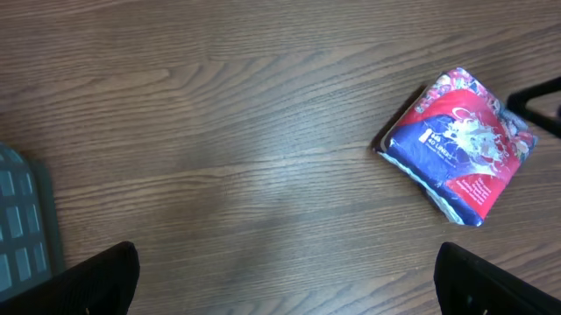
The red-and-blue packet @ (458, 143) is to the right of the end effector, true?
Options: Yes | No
Yes
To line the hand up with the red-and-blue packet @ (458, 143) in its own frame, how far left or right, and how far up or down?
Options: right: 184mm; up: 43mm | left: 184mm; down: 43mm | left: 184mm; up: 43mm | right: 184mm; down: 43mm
right: 184mm; down: 43mm
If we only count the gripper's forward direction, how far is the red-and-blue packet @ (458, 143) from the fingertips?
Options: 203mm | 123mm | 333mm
203mm
